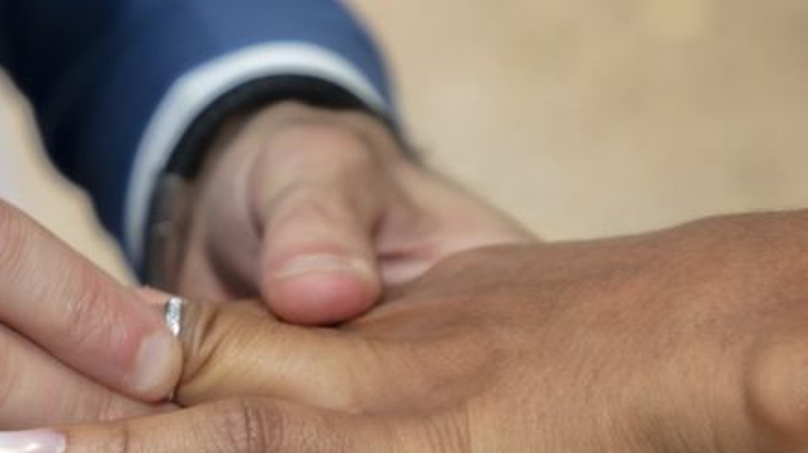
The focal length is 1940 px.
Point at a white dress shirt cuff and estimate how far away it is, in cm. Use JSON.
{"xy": [208, 93], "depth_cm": 51.4}
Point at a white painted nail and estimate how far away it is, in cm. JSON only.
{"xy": [19, 450], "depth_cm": 40.5}
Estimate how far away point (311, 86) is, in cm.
51.3
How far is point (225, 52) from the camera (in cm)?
51.5
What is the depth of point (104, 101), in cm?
54.2
